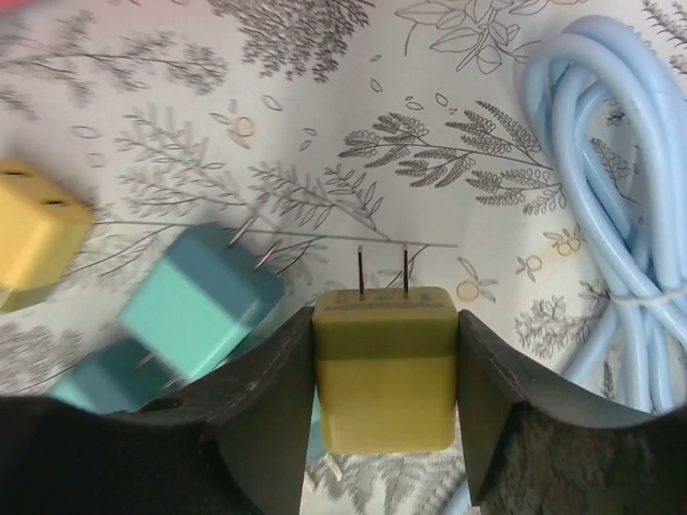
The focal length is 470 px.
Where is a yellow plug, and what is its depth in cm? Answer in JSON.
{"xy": [385, 329], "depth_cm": 12.7}
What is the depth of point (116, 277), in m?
0.192
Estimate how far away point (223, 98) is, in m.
0.176
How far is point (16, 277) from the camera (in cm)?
16.6
